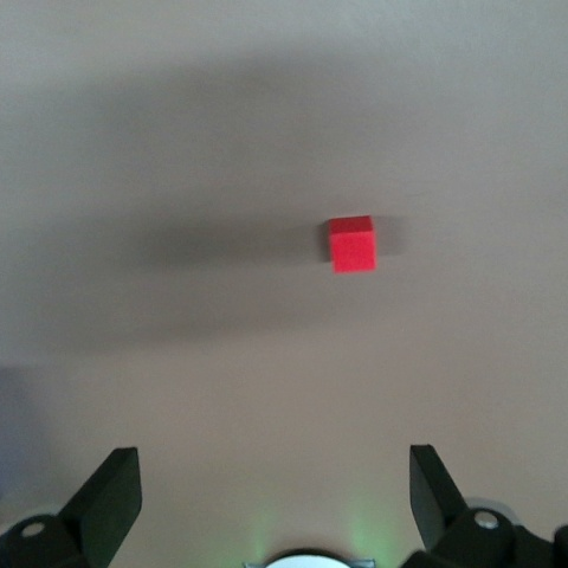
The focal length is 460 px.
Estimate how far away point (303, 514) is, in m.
0.593
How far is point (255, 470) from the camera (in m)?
0.555
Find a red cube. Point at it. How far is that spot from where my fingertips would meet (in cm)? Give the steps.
Where the fingertips would meet: pixel (275, 452), depth ≈ 16.4 cm
Red cube: pixel (352, 233), depth ≈ 37.1 cm
Ahead = object depth - fingertip depth = 37.1 - 16.4 = 20.7 cm
Right of the fingertips ≈ 4.8 cm
Down from the fingertips ≈ -10.2 cm
Straight-line distance = √(ahead² + right² + down²) = √(20.7² + 4.8² + (-10.2)²) = 23.6 cm
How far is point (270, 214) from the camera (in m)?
0.396
